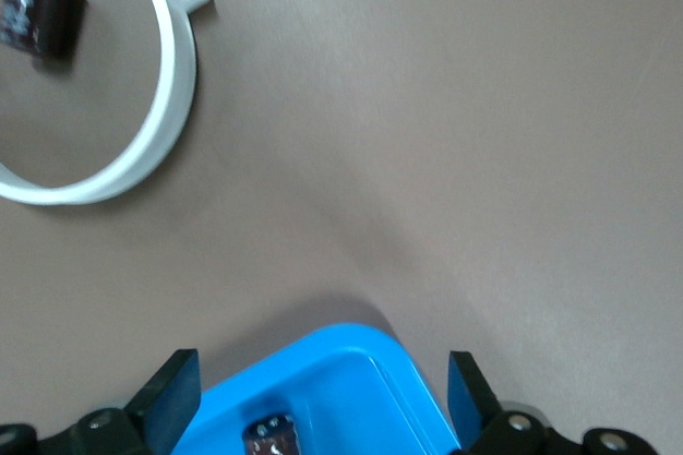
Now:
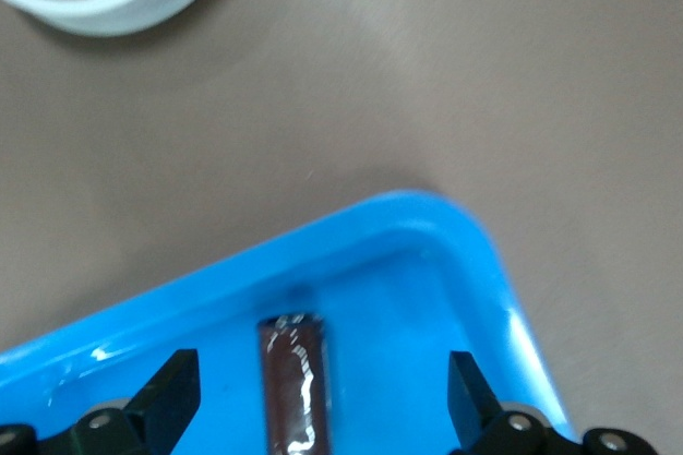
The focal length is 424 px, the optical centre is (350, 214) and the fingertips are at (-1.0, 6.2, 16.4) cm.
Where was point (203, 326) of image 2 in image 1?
[199, 436]
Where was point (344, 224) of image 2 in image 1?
[300, 353]
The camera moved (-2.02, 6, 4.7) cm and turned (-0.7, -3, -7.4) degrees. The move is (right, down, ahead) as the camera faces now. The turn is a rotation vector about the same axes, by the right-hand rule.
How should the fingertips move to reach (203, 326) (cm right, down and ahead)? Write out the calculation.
Same point in image 1: (199, 436)
Lens distortion: small
Without the rotation = (199, 436) rotated by (0.7, 3, 7.4) degrees = (198, 406)
Parallax in y = 406 - 326 = 80 px
Pixels from centre = 406 - 214 = 192 px
Depth = (focal length · move down - pixels from centre · move ahead) / parallax = (424 · 6 - 192 · 4.7) / 80 = (2544 - 902.4) / 80 = 1641.6 / 80 = 20.5 cm
Right of the camera = (x - centre x) · depth / focal length = (203 - 350) · 20.5 / 424 = -7.1 cm
Down from the camera = (y - centre y) · depth / focal length = (326 - 214) · 20.5 / 424 = 5.4 cm
Offset = (right, down, depth) - fingertips = (-7.1, 5.4, 20.5) - (-1.0, 6.2, 16.4) = (-6.1, -0.8, 4.1) cm
Would the fingertips close on that exact spot? no
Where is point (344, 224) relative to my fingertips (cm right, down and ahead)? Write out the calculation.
Same point in image 1: (300, 353)
Lens distortion: small
Without the rotation = (300, 353) rotated by (0.7, 3, 7.4) degrees = (306, 340)
Parallax in y = 340 - 224 = 116 px
Pixels from centre = 340 - 214 = 126 px
Depth = (focal length · move down - pixels from centre · move ahead) / parallax = (424 · 6 - 126 · 4.7) / 116 = (2544 - 592.2) / 116 = 1951.8 / 116 = 16.8 cm
Right of the camera = (x - centre x) · depth / focal length = (344 - 350) · 16.8 / 424 = -0.2 cm
Down from the camera = (y - centre y) · depth / focal length = (224 - 214) · 16.8 / 424 = 0.4 cm
Offset = (right, down, depth) - fingertips = (-0.2, 0.4, 16.8) - (-1.0, 6.2, 16.4) = (0.8, -5.8, 0.4) cm
Would the fingertips close on that exact spot? no
